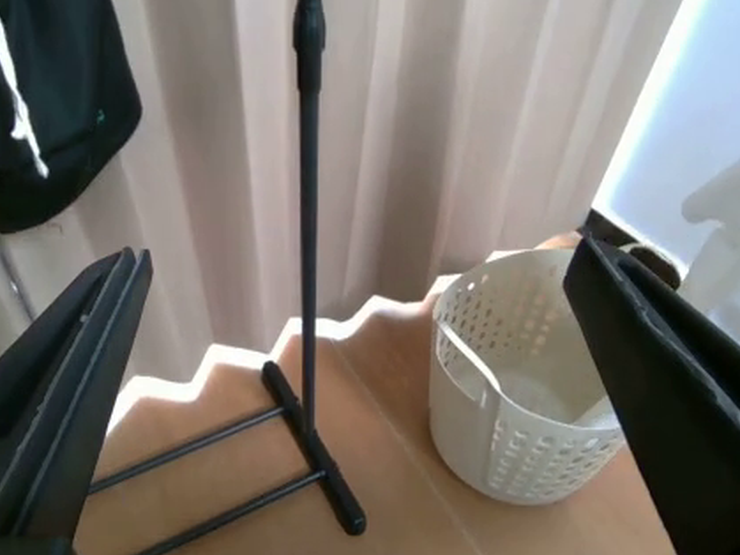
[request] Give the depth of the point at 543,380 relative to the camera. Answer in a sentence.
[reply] Seen from the camera, the point at 543,380 lies at a depth of 125.3 cm.
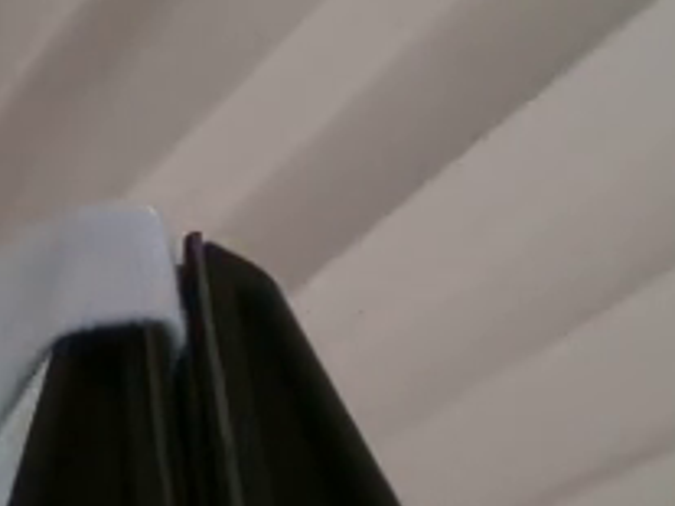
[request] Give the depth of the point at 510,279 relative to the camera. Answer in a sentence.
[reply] Seen from the camera, the point at 510,279 lies at a depth of 93.4 cm.
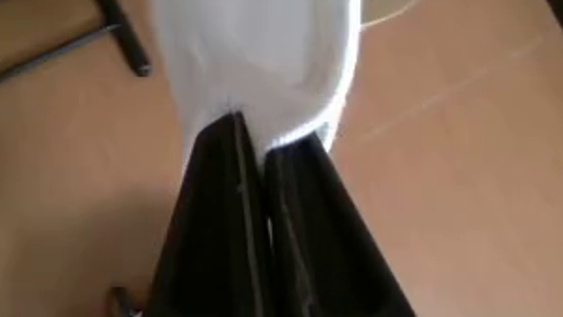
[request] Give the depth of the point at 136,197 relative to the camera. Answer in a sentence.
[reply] Seen from the camera, the point at 136,197 lies at a depth of 126.4 cm.
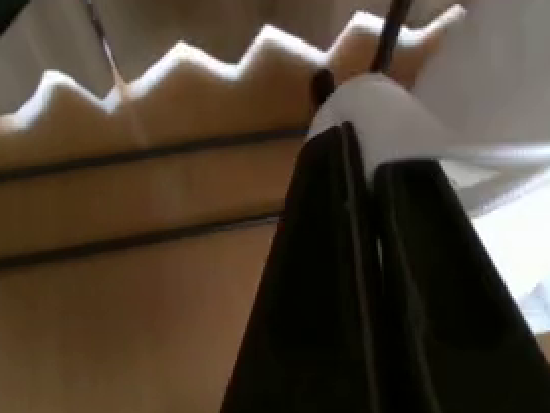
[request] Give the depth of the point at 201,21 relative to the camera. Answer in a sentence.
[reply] Seen from the camera, the point at 201,21 lies at a depth of 118.0 cm.
